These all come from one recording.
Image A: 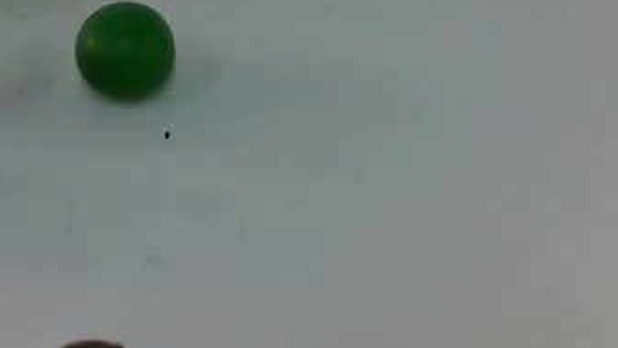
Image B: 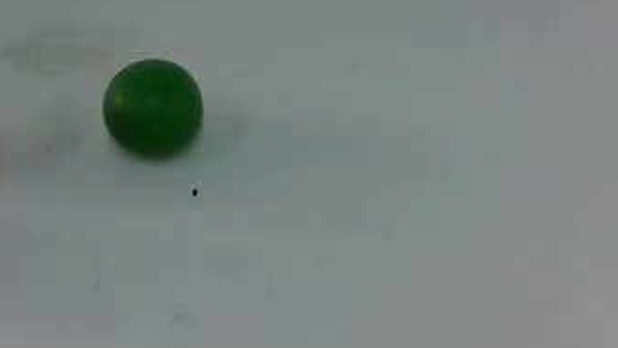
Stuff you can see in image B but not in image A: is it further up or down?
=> Up.
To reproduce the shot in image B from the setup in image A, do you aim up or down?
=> Up.
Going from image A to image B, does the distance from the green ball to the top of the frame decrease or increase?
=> Increase.
